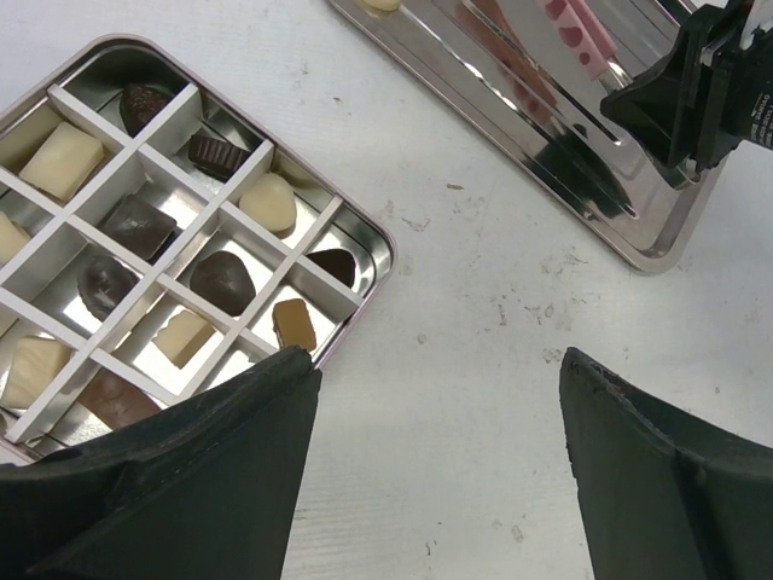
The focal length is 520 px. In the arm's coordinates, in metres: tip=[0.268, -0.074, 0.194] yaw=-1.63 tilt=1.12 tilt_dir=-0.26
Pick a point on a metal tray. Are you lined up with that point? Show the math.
Metal tray: at (22, 296)
Spot straight below the gripper: (329, 378)
Offset right in the image ≈ -0.148 m
Offset up in the image ≈ 0.032 m
Image right, in the arm's axes = (cos(yaw), sin(yaw)) = (cos(-1.63), sin(-1.63)) = (-0.059, -0.998)
Image up, in the arm's axes = (-sin(yaw), cos(yaw)) = (0.998, -0.059)
Move = offset right × image right + offset up × image up = -0.148 × (-0.059, -0.998) + 0.032 × (0.998, -0.059) = (0.041, 0.146) m
Target = tip + move = (0.268, -0.074) + (0.041, 0.146) = (0.309, 0.072) m
Length of the move = √(0.041² + 0.146²) = 0.152 m
Lined up (within 0.02 m)? 0.152 ≥ 0.02, so no
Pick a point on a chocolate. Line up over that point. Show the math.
Chocolate: at (221, 280)
Spot straight below the gripper: (329, 378)
Offset right in the image ≈ -0.064 m
Offset up in the image ≈ 0.048 m
Image right, in the arm's axes = (cos(yaw), sin(yaw)) = (cos(-1.63), sin(-1.63)) = (-0.059, -0.998)
Image up, in the arm's axes = (-sin(yaw), cos(yaw)) = (0.998, -0.059)
Move = offset right × image right + offset up × image up = -0.064 × (-0.059, -0.998) + 0.048 × (0.998, -0.059) = (0.052, 0.061) m
Target = tip + move = (0.268, -0.074) + (0.052, 0.061) = (0.320, -0.013) m
Length of the move = √(0.052² + 0.061²) = 0.080 m
Lined up to begin with (within 0.02 m)? 0.080 ≥ 0.02, so no
